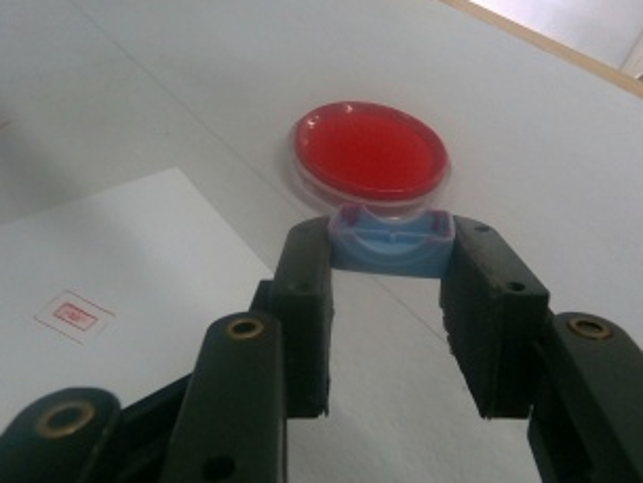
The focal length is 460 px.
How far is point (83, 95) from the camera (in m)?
0.24
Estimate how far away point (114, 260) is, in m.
0.17
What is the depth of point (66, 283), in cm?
15.9
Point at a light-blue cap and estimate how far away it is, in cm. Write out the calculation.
Location: (391, 239)
Edge pixels: (331, 240), (451, 244)
Apparent size = sqrt((451 - 331)^2 + (244 - 240)^2) = 120 px
True size ≈ 2.2 cm
Depth = focal length * true size / apparent size = 460 * 2.2 / 120 = 8.4 cm
